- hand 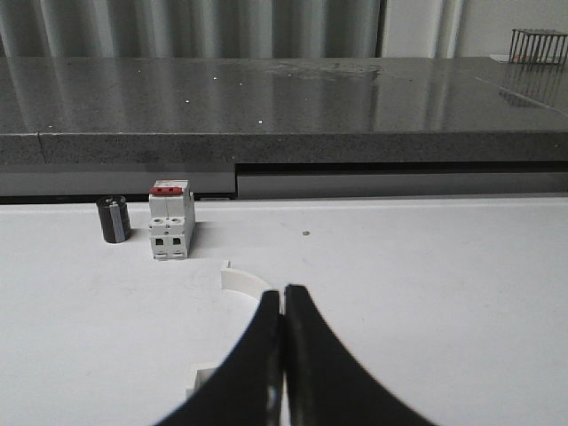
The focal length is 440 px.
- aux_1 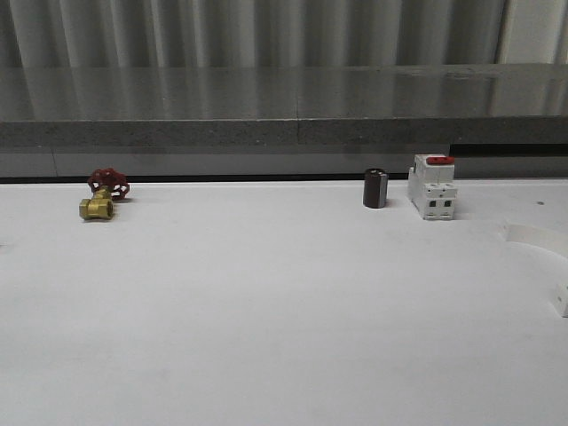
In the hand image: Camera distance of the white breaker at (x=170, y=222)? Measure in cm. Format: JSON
{"value_cm": 43.6}
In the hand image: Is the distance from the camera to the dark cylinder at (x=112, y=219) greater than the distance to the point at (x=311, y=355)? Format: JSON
{"value": true}
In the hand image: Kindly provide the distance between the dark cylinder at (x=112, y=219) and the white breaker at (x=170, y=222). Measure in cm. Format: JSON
{"value_cm": 7.8}
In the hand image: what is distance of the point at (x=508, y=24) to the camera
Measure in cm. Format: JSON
{"value_cm": 109.3}
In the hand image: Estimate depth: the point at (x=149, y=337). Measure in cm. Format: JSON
{"value_cm": 36.0}
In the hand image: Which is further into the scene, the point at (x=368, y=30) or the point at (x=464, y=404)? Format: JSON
{"value": "point at (x=368, y=30)"}
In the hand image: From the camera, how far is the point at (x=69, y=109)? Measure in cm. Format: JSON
{"value_cm": 61.1}
